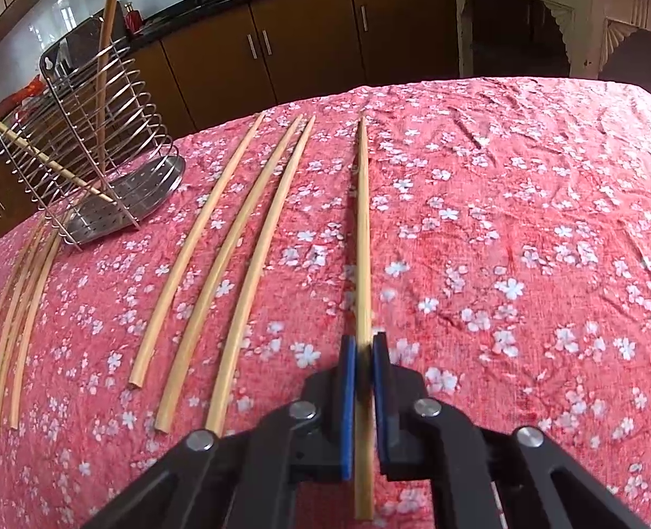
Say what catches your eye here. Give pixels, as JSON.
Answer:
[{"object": "rack", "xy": [89, 139]}]

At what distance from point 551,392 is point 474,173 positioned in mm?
142

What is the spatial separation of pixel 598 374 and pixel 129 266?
0.274m

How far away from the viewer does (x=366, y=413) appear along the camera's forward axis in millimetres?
112

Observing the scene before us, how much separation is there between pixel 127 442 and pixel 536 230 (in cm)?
23.4

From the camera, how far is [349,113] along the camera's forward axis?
0.272 meters

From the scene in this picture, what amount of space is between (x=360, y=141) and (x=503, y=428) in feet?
0.670

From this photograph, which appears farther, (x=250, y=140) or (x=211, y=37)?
(x=211, y=37)

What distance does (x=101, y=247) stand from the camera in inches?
9.08

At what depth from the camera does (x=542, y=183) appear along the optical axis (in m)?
0.172

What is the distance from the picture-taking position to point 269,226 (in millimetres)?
186

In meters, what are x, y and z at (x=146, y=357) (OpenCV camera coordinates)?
(-0.093, 0.047, 0.148)

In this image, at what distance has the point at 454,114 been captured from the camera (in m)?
0.243

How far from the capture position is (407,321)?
0.443ft

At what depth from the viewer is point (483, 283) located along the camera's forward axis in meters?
0.137

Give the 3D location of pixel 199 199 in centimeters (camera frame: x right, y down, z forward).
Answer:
(-9.5, -4.8, 23.2)

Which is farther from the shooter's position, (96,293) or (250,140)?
(250,140)

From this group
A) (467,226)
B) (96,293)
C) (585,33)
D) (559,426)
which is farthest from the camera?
(585,33)
